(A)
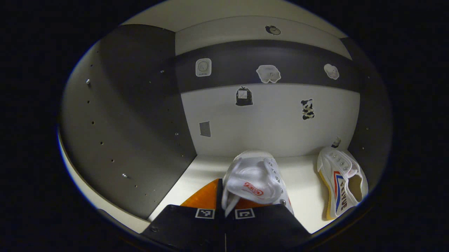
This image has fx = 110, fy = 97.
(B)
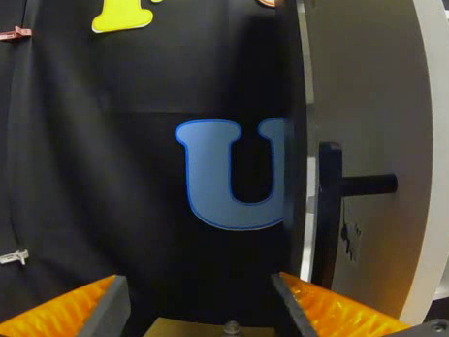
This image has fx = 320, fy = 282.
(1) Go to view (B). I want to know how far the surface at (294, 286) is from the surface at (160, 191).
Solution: 660 mm
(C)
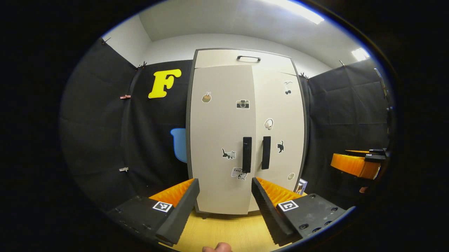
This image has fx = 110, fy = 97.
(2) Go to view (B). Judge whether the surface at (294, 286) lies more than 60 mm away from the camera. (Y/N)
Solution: Y
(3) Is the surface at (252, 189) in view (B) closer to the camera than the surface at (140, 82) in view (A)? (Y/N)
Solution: N
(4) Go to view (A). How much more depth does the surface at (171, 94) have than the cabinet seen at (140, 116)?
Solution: 71 mm
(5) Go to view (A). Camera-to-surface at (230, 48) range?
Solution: 161 mm
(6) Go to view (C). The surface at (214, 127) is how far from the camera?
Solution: 413 mm
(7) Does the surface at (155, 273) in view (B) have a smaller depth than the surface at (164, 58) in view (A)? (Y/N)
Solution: N
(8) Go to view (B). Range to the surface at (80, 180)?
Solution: 775 mm
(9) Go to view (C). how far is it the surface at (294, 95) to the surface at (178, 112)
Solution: 818 mm
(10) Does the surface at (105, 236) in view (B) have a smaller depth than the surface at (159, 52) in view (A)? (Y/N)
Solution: N
